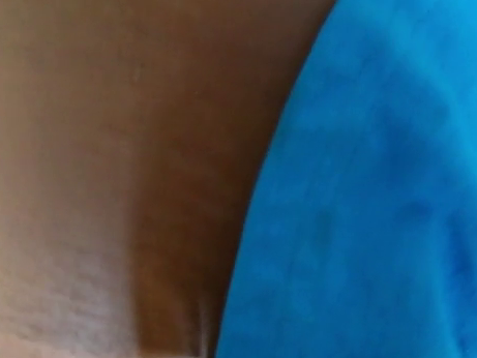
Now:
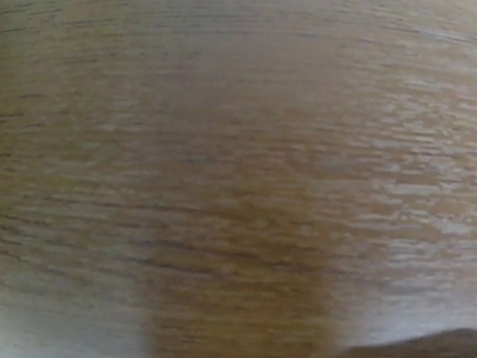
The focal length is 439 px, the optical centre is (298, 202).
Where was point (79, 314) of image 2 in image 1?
out of view
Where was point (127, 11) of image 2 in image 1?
out of view
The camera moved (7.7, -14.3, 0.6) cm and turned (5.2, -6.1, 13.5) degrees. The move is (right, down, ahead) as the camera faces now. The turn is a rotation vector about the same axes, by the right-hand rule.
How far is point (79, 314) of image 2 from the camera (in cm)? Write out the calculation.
In image 1: out of view, so can't triangulate
Estimated depth ≈ 8.5 cm
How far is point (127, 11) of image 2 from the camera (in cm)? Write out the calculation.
In image 1: out of view, so can't triangulate
Estimated depth ≈ 8.0 cm
